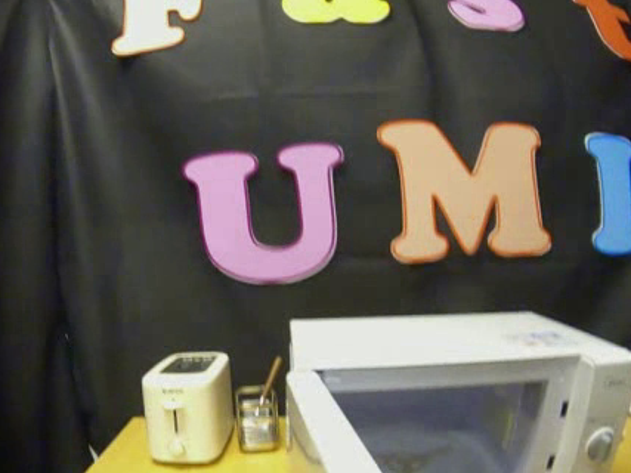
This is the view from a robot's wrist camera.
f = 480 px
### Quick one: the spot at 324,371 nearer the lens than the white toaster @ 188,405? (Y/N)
Y

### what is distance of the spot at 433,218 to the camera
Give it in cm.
around 95.6 cm

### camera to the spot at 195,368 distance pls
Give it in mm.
around 741 mm

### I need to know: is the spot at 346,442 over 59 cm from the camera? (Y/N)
N

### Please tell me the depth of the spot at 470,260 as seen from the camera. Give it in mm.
around 952 mm

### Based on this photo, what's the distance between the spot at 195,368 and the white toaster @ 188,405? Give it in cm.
around 8.6 cm

